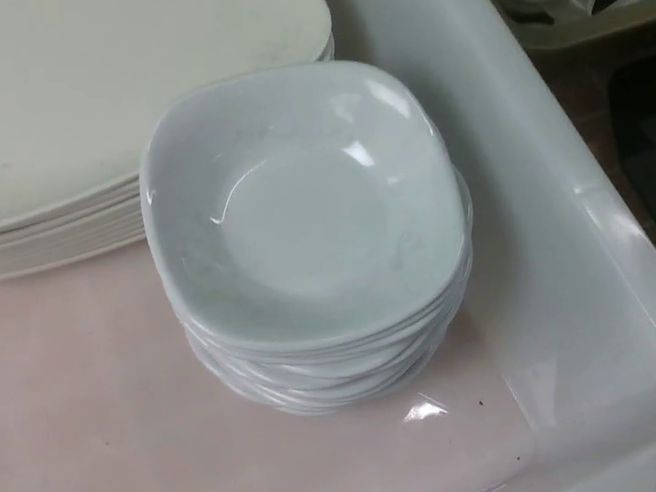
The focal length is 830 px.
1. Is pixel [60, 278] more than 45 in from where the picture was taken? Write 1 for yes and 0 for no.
0
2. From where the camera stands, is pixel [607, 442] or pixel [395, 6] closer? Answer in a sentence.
Depth-wise, of pixel [607, 442] and pixel [395, 6], the nearer is pixel [607, 442].
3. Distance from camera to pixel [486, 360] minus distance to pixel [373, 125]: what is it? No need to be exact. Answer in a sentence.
The additional distance from the camera to pixel [486, 360], beyond pixel [373, 125], is 3 in.
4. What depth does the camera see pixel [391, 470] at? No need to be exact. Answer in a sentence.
In this image, the depth of pixel [391, 470] is roughly 16 in.
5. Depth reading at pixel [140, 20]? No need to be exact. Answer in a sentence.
The distance from the camera to pixel [140, 20] is 19 in.
